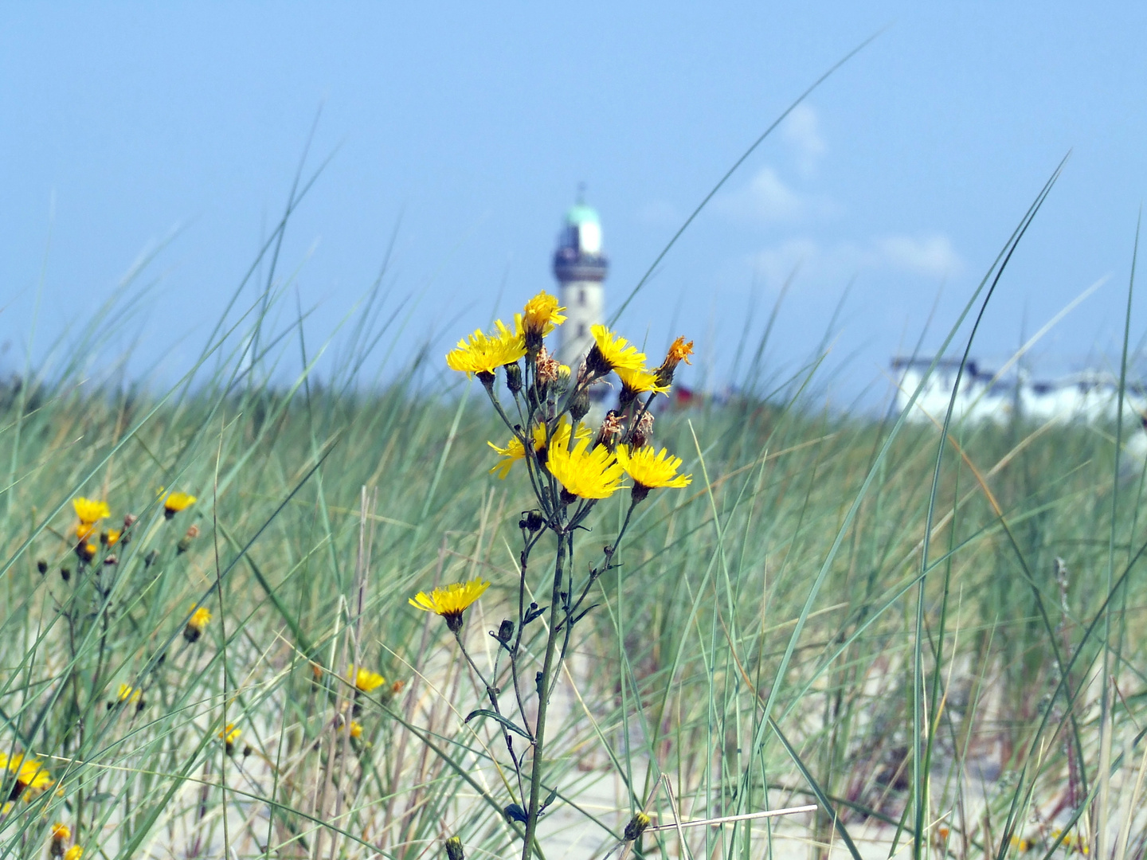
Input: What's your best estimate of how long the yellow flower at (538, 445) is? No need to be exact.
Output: 3 cm
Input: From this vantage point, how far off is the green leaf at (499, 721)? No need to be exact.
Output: 42 cm
